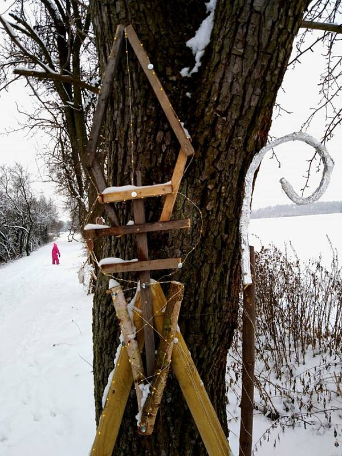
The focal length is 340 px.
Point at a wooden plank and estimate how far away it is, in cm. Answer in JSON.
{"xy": [145, 280], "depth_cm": 162.5}
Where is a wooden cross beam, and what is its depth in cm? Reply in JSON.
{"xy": [137, 228], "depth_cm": 159.8}
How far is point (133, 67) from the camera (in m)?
1.677
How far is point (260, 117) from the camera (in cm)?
170.0
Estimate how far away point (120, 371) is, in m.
1.664
